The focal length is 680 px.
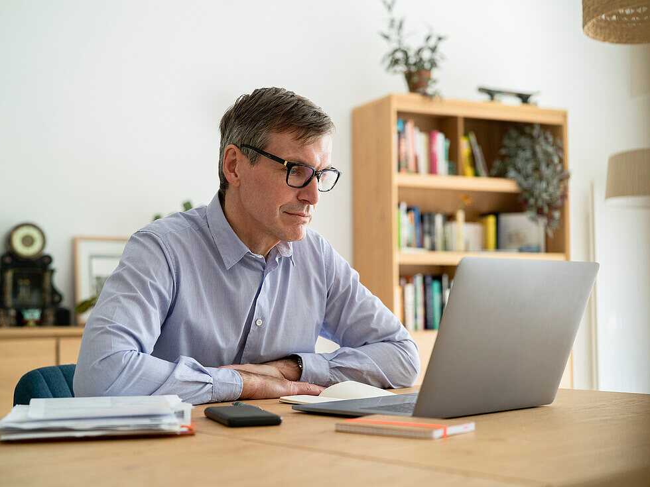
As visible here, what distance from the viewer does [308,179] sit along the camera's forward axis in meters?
1.68

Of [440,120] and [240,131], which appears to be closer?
[240,131]

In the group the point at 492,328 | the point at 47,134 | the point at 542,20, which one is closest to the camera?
the point at 492,328

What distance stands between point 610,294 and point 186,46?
10.1 feet

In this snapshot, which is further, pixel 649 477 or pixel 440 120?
pixel 440 120

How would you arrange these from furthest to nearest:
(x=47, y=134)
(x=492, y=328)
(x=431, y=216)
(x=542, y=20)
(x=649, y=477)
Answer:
1. (x=542, y=20)
2. (x=431, y=216)
3. (x=47, y=134)
4. (x=492, y=328)
5. (x=649, y=477)

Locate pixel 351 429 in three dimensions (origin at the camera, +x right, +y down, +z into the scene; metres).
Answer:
(0.03, 0.23, 0.84)

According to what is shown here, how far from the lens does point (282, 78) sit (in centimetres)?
387

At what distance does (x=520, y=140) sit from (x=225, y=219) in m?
2.87

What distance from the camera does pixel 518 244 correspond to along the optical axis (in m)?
4.16

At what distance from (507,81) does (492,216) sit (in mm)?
985

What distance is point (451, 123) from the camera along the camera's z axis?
161 inches

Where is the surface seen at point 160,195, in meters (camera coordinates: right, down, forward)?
(-0.86, -0.25, 3.54)

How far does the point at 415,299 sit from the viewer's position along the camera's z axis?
3.85 m

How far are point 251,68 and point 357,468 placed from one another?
3403 millimetres

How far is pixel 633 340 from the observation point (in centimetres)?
455

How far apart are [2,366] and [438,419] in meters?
2.51

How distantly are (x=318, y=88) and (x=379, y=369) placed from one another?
264 centimetres

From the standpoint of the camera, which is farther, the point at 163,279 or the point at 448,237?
the point at 448,237

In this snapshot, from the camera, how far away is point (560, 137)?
420 centimetres

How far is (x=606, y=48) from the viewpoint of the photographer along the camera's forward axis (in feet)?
14.7

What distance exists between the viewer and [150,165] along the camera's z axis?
3.53m

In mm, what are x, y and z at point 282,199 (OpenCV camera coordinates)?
(-104, -109, 1684)
